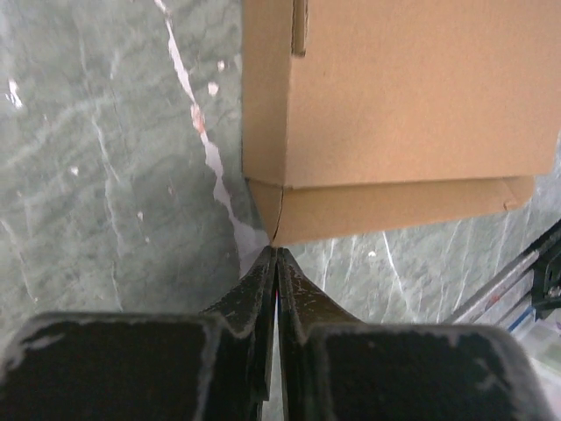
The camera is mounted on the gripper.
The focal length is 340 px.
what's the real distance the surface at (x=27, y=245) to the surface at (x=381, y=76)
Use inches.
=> 5.1 inches
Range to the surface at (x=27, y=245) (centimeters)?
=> 10.5 centimeters.
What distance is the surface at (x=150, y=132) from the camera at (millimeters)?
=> Approximately 116 millimeters.
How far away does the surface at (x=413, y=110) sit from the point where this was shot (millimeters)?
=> 135 millimeters or so.
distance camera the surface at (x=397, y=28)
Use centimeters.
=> 12.3 centimeters or so.
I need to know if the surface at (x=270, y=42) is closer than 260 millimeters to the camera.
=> Yes
